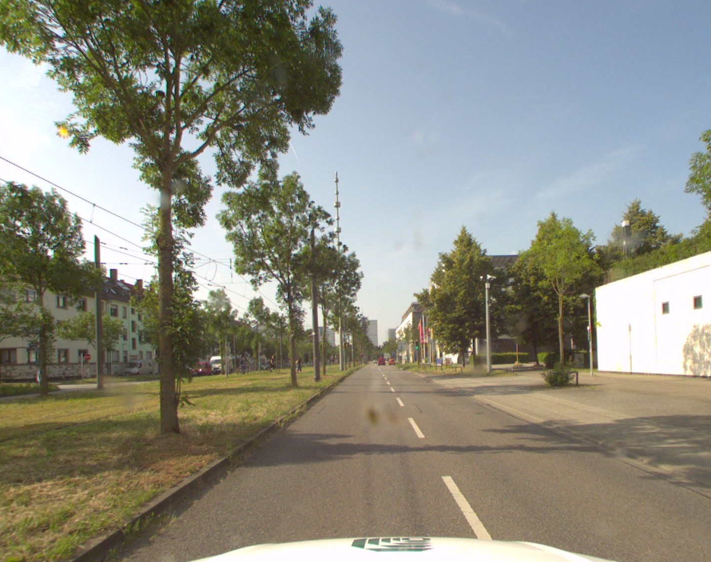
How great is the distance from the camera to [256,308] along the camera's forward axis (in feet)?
201

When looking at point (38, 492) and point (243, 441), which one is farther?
point (243, 441)

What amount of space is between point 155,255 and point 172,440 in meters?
3.14

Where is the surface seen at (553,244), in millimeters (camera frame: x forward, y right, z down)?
(20900, 8651, -1514)

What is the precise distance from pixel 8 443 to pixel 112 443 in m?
2.32

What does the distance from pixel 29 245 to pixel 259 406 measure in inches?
605

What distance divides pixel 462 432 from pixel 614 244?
3508cm

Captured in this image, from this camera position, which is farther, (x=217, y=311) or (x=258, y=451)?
(x=217, y=311)

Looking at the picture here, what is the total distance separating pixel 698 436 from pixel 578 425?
91.3 inches

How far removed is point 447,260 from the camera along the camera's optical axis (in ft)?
130

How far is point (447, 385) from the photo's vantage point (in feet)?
81.6

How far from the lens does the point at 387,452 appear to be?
23.8ft

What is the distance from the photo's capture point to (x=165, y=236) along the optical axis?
842cm

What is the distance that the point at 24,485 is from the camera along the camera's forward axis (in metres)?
5.38

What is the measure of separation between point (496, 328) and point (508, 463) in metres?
33.3

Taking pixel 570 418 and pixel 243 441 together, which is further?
pixel 570 418

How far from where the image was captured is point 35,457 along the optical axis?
692 cm

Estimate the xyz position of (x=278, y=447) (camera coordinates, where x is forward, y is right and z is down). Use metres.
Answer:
(7.95, -1.29, 2.79)

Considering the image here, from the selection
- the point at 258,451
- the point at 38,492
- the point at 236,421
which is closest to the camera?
the point at 38,492

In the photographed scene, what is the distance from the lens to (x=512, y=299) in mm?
39992

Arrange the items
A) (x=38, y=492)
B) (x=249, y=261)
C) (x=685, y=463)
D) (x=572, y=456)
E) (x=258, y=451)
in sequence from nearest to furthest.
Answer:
(x=38, y=492) < (x=685, y=463) < (x=572, y=456) < (x=258, y=451) < (x=249, y=261)

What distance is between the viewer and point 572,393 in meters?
16.4

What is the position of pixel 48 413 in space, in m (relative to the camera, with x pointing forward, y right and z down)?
(13.86, -8.68, 3.76)
